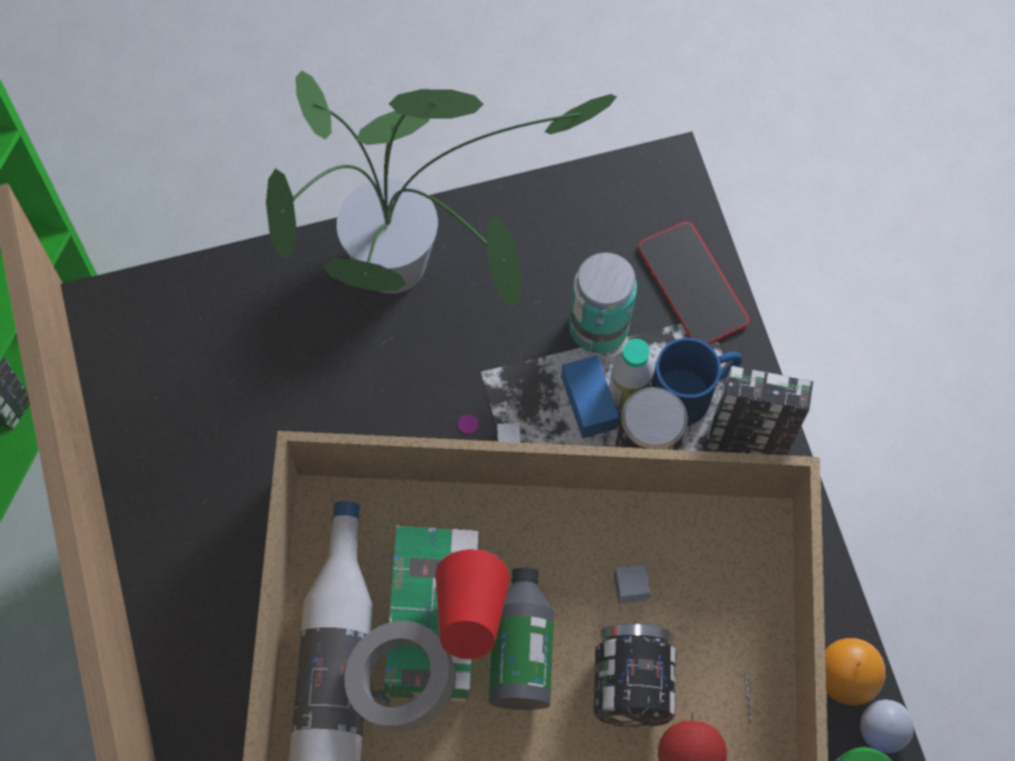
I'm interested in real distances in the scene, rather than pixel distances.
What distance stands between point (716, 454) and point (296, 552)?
49.2cm

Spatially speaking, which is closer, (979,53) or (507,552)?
(507,552)

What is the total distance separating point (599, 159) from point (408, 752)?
30.73 inches

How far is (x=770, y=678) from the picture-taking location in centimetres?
186.1

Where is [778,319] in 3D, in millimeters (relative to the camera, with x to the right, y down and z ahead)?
(484, -109, 2967)

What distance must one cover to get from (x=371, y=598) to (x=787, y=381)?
20.78 inches

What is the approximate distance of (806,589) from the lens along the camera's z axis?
1.821m

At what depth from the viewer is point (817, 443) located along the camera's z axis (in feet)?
9.446

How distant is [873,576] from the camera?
2.791 meters

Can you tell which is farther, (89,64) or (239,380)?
(89,64)

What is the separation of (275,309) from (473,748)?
1.918 ft

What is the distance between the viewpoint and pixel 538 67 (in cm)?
315.9

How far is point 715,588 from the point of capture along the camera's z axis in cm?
189.9

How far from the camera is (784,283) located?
299.4 cm

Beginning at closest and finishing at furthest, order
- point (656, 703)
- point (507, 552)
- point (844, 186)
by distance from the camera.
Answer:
1. point (656, 703)
2. point (507, 552)
3. point (844, 186)

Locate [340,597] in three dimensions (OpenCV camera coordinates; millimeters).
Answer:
(-182, 236, 1812)

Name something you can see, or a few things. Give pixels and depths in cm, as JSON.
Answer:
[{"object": "coin", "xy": [468, 424], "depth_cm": 197.2}, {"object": "jar", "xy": [603, 302], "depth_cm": 188.2}]

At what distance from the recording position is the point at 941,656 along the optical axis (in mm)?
2741
